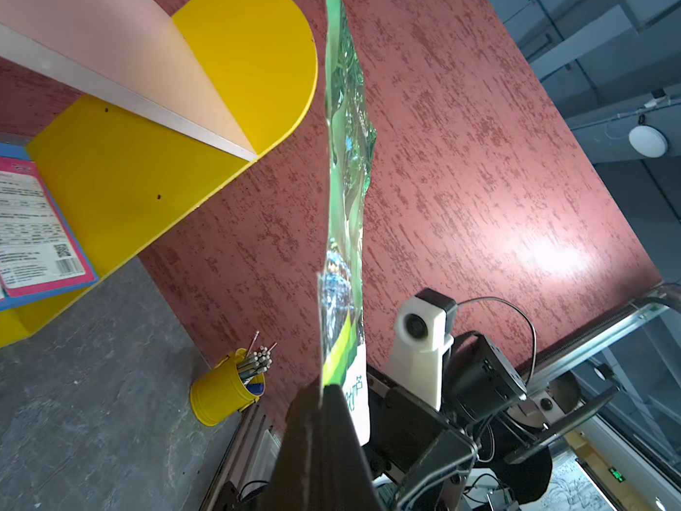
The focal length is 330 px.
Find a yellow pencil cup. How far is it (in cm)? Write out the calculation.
Location: (220, 395)
Opposite edges: (211, 370), (241, 410)
Apparent size = sqrt((241 - 211)^2 + (410 - 370)^2) = 50 px
Real size: about 9.2 cm
Depth = focal length * real size / apparent size = 330 * 9.2 / 50 = 60.7 cm
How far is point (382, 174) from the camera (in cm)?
74.9
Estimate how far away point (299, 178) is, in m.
0.766
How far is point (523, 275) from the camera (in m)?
0.741
